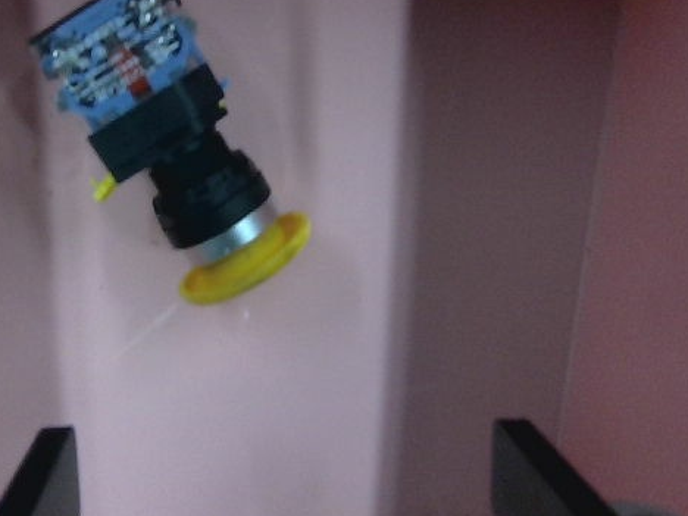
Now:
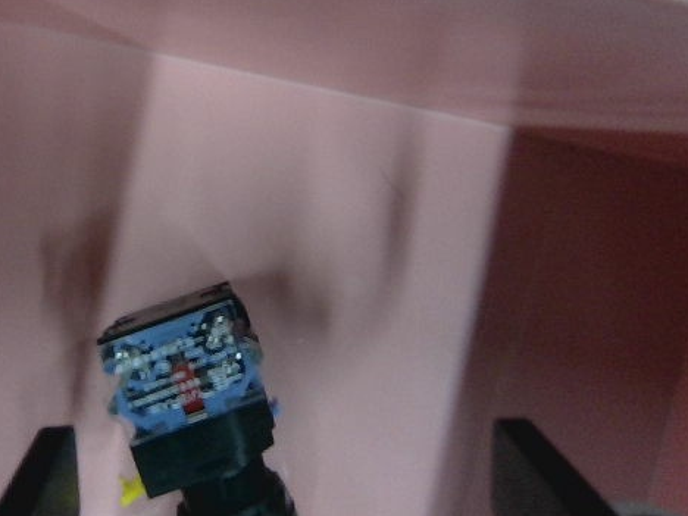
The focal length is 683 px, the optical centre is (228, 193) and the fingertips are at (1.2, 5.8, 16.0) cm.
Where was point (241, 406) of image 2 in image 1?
[185, 74]
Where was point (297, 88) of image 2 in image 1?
out of view
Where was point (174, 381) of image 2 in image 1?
[113, 64]
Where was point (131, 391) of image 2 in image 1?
[75, 85]
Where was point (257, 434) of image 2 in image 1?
[207, 102]
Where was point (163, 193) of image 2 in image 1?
out of view
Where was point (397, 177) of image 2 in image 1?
out of view
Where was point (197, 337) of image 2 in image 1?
[126, 15]
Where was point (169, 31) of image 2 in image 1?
out of view
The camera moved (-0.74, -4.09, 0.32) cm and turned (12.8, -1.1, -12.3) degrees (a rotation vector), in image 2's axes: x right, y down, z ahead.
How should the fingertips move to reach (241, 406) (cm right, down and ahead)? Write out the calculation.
Same point in image 1: (185, 74)
Lens distortion: small
Without the rotation = (185, 74) rotated by (-12.8, 1.1, 12.3) degrees = (208, 222)
Shift in y = 222 - 406 = -184 px
Pixels from centre = 222 - 193 = 29 px
Depth = (focal length * move down - pixels from centre * move ahead) / shift = (683 * (-4.09) - 29 * 0.32) / (-184) = (-2793.47 - 9.28) / (-184) = -2802.75 / (-184) = 15.2 cm
Right of the camera = (x - centre x) * depth / focal length = (241 - 228) * 15.2 / 683 = 0.3 cm
Down from the camera = (y - centre y) * depth / focal length = (406 - 193) * 15.2 / 683 = 4.7 cm
Offset = (right, down, depth) - fingertips = (0.3, 4.7, 15.2) - (1.2, 5.8, 16.0) = (-0.9, -1.1, -0.8) cm
Between the fingers? maybe
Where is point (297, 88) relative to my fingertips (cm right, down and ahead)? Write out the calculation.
Same point in image 1: out of view, so can't triangulate
Depth by eye ≈ 18.1 cm
Right of the camera = (x - centre x) * depth / focal length = (297 - 228) * 18.1 / 683 = 1.8 cm
Down from the camera = (y - centre y) * depth / focal length = (88 - 193) * 18.1 / 683 = -2.8 cm
Offset = (right, down, depth) - fingertips = (1.8, -2.8, 18.1) - (1.2, 5.8, 16.0) = (0.6, -8.6, 2.1) cm
Between the fingers? no
